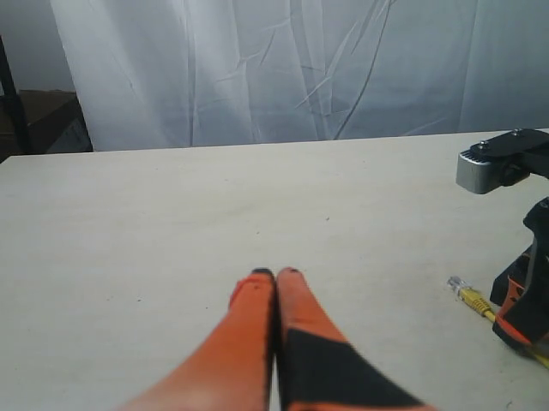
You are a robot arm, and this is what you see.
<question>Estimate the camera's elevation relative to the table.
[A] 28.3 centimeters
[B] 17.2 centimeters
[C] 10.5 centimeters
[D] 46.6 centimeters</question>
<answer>[A]</answer>
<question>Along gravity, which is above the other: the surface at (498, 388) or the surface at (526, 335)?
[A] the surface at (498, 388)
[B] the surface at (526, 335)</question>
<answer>[B]</answer>
